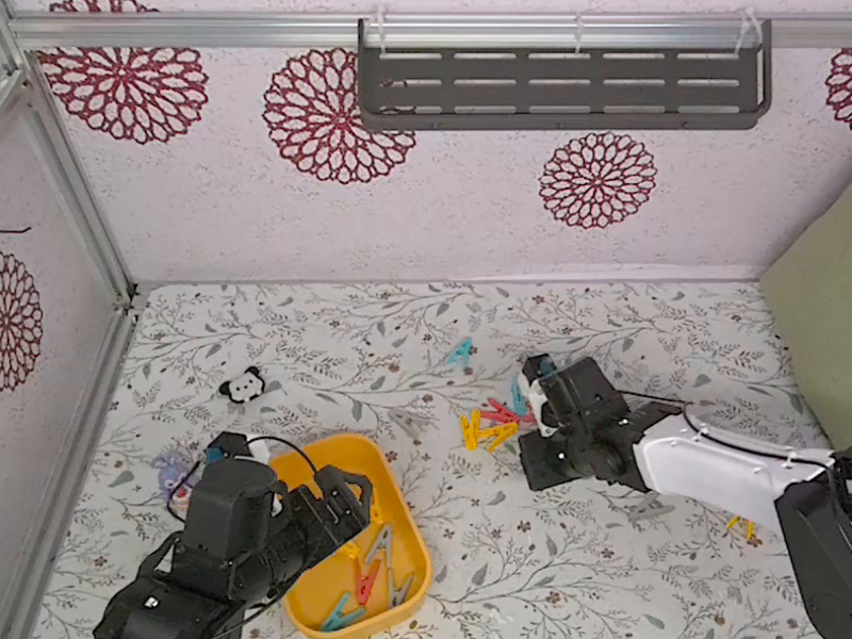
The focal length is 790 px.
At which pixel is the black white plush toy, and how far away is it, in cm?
(241, 388), 109.0 cm
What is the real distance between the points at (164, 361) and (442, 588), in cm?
53.8
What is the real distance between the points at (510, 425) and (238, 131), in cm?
54.1
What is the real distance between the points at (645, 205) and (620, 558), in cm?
53.2
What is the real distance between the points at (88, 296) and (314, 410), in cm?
41.4
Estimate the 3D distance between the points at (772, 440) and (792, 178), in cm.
38.8
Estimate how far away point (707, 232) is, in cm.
122.1
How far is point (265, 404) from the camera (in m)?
1.10
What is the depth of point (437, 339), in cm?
117.7
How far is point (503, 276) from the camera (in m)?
1.27
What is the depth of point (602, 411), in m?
0.78
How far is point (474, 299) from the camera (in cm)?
122.7
